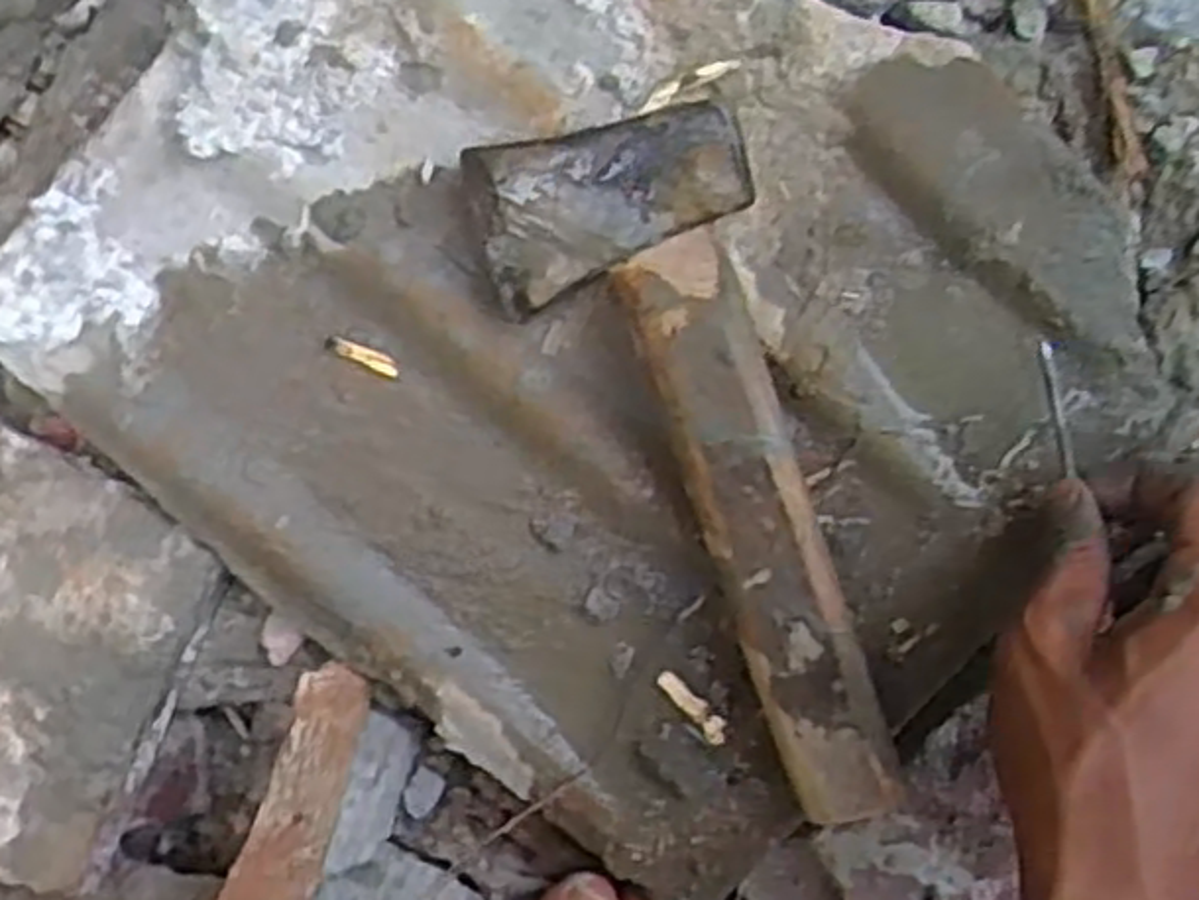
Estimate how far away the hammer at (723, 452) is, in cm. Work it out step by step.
Edge pixels: (635, 112), (814, 823)
Actual size across the view ≈ 24.1 cm
Size in pixels = √((814 - 635)² + (823 - 112)²) = 733 px
Focal length ≈ 1280 px
Distance from the camera = focal length · actual size / size in pixels = 1280 · 24.1 / 733 = 42.1 cm
